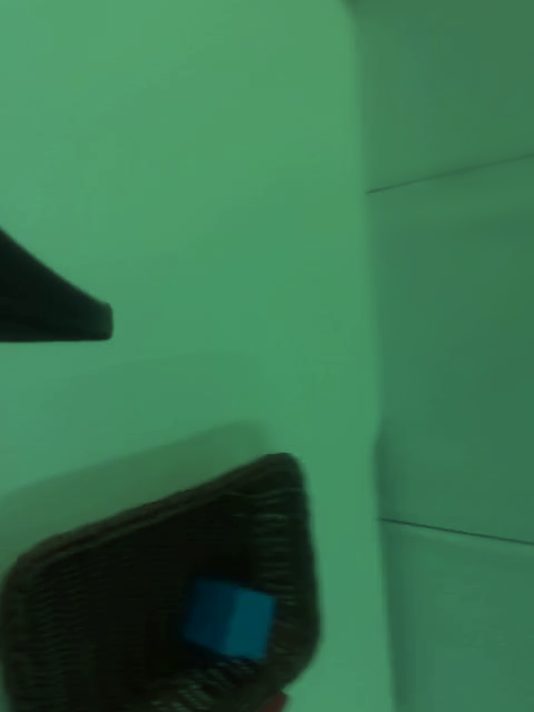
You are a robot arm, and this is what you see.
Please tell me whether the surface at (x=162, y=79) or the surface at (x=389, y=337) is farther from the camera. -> the surface at (x=389, y=337)
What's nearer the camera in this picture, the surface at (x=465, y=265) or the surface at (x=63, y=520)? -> the surface at (x=63, y=520)
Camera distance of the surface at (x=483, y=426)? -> roughly 73.9 cm
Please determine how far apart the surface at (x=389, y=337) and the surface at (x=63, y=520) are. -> roughly 45.4 cm
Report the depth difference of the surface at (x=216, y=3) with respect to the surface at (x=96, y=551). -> roughly 11.1 cm
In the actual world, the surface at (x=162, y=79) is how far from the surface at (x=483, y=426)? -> roughly 47.4 cm
